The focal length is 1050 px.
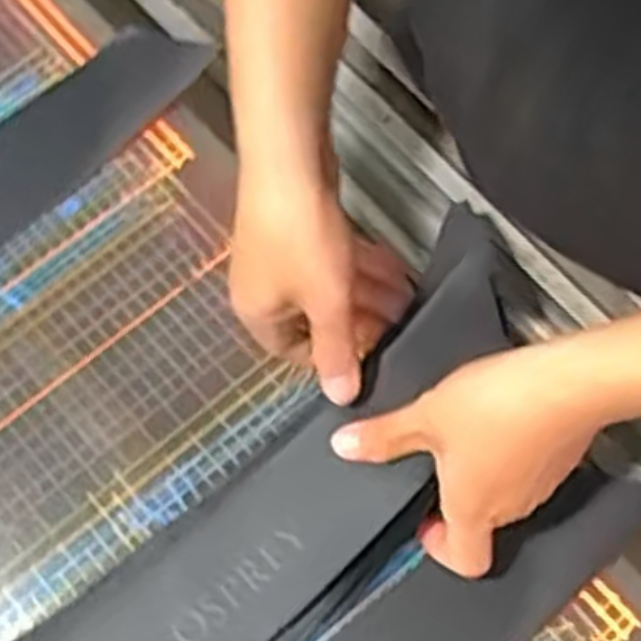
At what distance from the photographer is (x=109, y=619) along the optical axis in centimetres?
56.1

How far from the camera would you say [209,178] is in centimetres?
69.4

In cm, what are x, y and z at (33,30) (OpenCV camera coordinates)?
(-19.6, -19.5, 72.6)

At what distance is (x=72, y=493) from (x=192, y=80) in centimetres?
28.1

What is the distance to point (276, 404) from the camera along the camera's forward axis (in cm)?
62.3

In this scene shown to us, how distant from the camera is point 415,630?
0.573 m

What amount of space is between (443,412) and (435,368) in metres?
0.065

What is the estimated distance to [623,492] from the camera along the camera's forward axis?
59.3 cm

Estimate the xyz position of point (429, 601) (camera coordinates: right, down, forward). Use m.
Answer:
(0.061, 0.157, 0.578)

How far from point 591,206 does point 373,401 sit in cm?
18.3

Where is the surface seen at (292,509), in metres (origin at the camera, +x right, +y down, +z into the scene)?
(-0.016, 0.106, 0.580)

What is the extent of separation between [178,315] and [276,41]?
204mm

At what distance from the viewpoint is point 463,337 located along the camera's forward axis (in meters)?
0.593

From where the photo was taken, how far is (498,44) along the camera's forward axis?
1.385 ft

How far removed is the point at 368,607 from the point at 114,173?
12.57 inches

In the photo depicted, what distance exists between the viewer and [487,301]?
0.593m

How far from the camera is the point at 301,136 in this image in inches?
20.53
